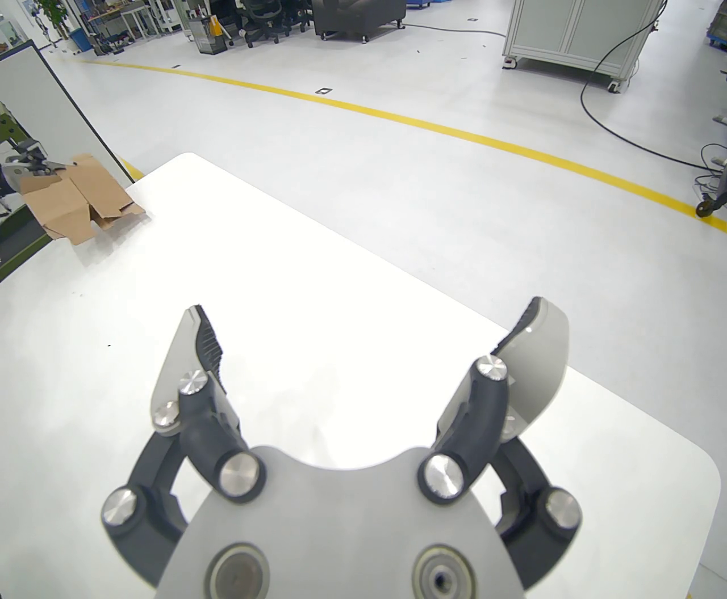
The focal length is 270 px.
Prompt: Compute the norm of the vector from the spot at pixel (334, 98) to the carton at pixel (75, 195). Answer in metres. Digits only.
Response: 2.09

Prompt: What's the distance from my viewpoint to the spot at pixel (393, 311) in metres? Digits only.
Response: 0.35

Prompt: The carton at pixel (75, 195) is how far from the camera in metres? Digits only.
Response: 0.45

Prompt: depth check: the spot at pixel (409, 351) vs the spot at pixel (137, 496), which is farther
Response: spot at pixel (409, 351)

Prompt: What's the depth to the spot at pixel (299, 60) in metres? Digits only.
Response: 2.50

